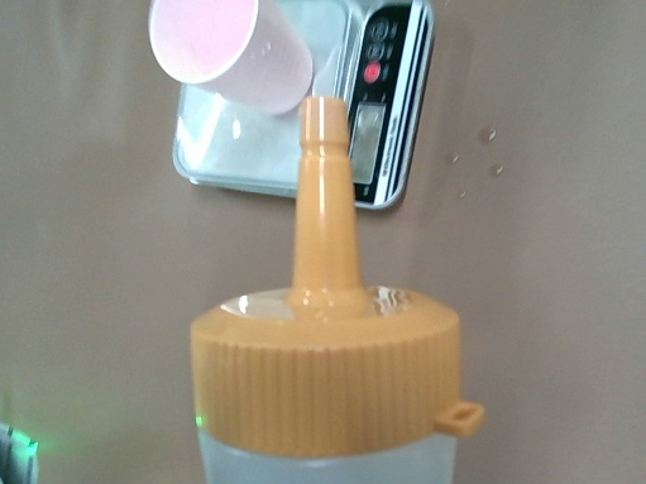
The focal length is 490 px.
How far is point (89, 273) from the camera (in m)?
0.498
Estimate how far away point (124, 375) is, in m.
0.479
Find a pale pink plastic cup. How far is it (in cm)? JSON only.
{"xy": [239, 49], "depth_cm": 27.6}
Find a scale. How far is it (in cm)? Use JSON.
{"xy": [371, 47], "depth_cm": 35.0}
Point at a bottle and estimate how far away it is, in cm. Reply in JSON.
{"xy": [331, 413], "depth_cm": 8.9}
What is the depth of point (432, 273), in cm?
35.7
